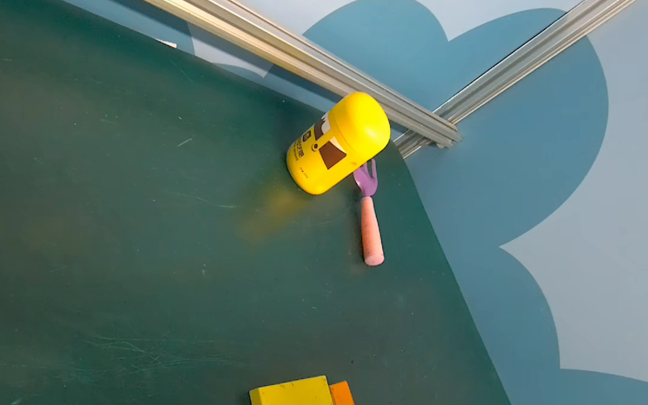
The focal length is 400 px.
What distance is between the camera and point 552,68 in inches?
28.94

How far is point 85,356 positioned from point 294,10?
412 mm

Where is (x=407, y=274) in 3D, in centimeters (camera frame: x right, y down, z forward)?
(11.5, 10.2, 61.6)

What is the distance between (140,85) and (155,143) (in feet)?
0.207

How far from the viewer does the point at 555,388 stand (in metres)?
0.689

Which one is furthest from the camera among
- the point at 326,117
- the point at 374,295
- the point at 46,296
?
the point at 374,295

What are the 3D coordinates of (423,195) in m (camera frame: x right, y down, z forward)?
(0.180, -0.007, 0.820)

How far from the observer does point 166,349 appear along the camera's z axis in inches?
10.82

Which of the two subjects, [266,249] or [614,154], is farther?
[614,154]

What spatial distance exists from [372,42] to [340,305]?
0.336 metres

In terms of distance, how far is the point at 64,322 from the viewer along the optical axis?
0.749 feet

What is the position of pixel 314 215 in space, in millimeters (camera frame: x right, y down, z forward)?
(-16, 18, 498)

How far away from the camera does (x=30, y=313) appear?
215mm

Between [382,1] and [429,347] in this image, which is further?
[429,347]

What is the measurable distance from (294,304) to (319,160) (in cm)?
15.8

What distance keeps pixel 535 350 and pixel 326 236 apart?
43.3 cm

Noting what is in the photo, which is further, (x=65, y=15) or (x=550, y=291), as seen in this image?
(x=550, y=291)

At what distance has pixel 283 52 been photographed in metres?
0.470

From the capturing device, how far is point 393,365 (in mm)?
487

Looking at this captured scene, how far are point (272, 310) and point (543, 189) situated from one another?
0.534 meters

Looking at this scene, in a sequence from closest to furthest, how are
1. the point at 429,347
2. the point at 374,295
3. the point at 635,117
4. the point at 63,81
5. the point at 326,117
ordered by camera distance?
1. the point at 63,81
2. the point at 326,117
3. the point at 374,295
4. the point at 429,347
5. the point at 635,117

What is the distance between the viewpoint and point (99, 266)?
26.2 cm

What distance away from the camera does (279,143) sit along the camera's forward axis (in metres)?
0.511
